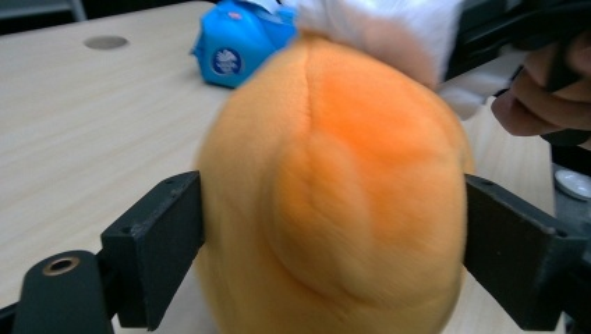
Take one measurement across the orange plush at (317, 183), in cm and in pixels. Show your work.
Real size ~ 7.1 cm
Edge pixels: (202, 182), (463, 186)
Size in the image = sqrt((463 - 202)**2 + (186 - 182)**2) = 261 px
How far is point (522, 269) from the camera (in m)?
0.069
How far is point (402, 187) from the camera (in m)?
0.069
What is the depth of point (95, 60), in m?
0.346
